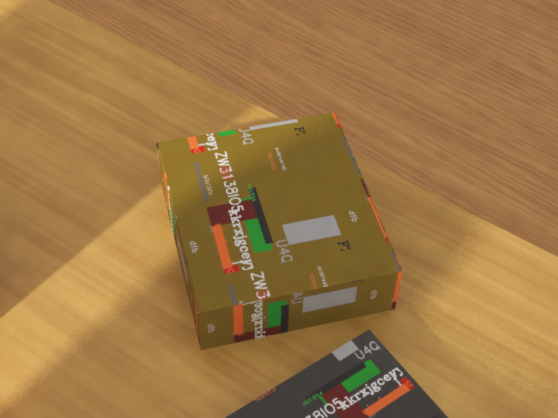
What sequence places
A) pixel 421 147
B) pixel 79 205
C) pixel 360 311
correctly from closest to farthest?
pixel 360 311
pixel 79 205
pixel 421 147

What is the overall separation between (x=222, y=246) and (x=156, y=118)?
0.11 m

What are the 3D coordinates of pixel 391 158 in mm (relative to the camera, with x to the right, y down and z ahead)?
(154, -68, 1266)

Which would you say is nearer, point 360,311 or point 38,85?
point 360,311

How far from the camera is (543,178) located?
124.8 centimetres

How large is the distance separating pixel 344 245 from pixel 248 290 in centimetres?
4.3

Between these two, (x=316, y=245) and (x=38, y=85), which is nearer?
(x=316, y=245)

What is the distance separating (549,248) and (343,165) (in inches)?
33.41

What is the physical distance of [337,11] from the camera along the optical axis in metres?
1.47

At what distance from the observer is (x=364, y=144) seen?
1283 mm

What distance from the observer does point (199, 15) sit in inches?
57.42

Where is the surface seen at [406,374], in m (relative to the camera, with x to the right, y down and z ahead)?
(0.046, 0.060, 0.335)

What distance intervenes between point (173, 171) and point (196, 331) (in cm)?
6.7

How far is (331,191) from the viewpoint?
1.234 ft

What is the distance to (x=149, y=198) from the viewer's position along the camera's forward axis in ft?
1.34

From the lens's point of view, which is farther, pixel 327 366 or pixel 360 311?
pixel 360 311

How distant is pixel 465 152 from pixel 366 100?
0.539 feet

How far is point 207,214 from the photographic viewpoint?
36.7 cm

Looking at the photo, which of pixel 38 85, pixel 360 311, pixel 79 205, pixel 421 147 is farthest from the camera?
pixel 421 147

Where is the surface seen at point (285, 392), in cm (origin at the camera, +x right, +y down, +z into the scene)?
(0.2, 6.5, 33.0)

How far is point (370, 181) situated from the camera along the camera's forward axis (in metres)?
0.42

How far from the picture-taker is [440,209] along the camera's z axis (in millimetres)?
407

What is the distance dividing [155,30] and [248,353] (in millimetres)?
1138
